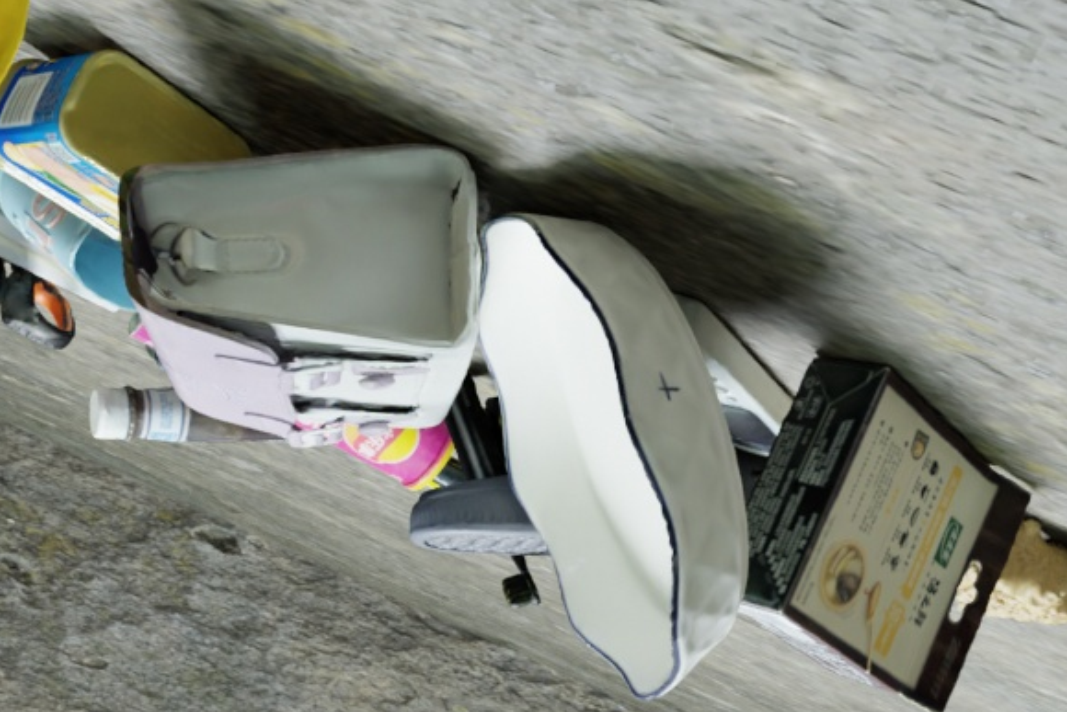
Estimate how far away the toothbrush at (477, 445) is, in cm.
95.7
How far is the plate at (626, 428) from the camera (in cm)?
69.4
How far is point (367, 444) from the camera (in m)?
1.025
